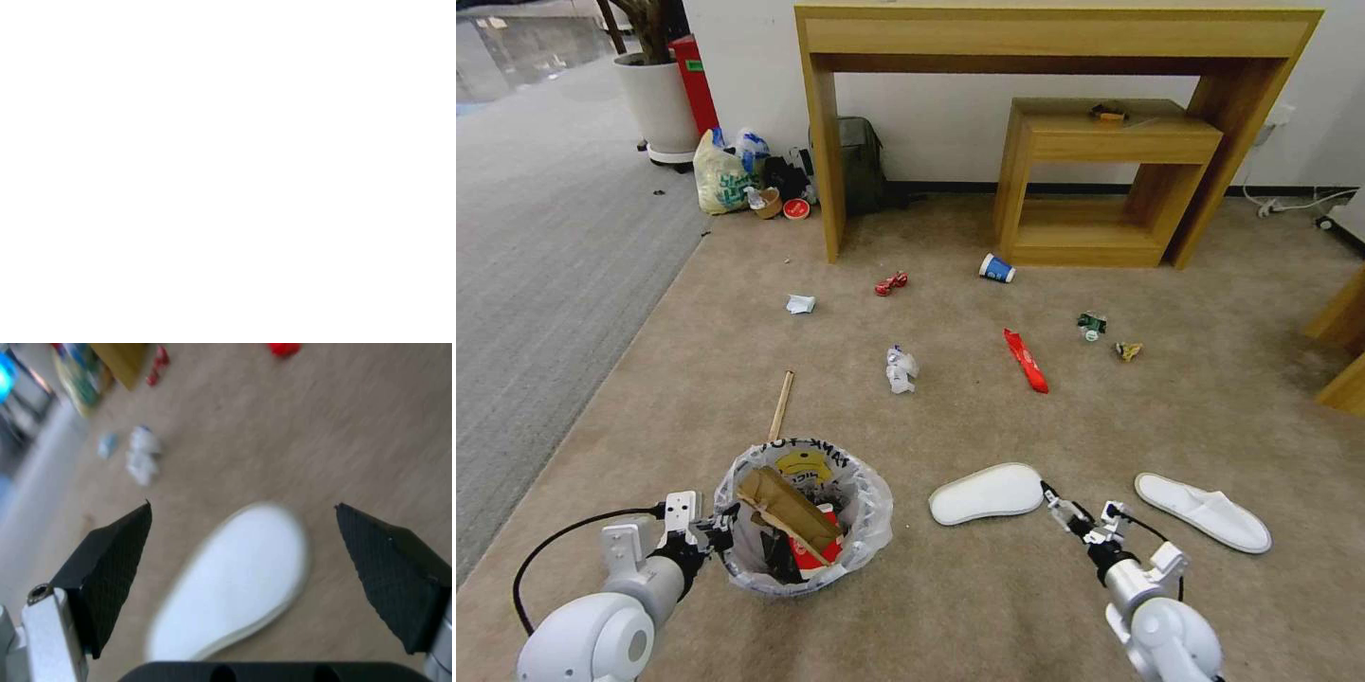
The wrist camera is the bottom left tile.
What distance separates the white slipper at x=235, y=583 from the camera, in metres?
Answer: 0.288 metres
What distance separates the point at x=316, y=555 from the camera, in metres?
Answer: 0.266 metres
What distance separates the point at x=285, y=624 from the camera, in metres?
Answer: 0.258 metres
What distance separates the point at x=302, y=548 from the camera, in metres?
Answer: 0.273 metres
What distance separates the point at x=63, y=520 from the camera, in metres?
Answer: 1.008 metres
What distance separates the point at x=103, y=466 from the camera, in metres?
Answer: 0.932 metres
